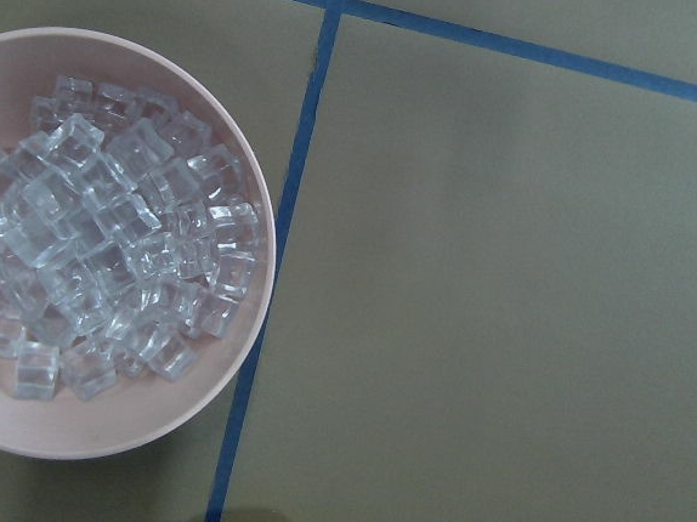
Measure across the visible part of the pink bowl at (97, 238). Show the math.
Actual span ≈ 19.9 cm
Edges: (97, 33), (97, 455)
Span in the image = 455 − 33 = 422 px
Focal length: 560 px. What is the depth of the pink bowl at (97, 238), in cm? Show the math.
Distance = focal length × actual span ÷ span in the image = 560 × 19.9 ÷ 422 = 26.4 cm
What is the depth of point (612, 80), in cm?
35.8
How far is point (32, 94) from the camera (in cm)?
30.3
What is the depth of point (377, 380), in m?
0.367
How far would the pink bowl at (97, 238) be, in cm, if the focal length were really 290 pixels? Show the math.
Distance = focal length × actual span ÷ span in the image = 290 × 19.9 ÷ 422 = 13.7 cm
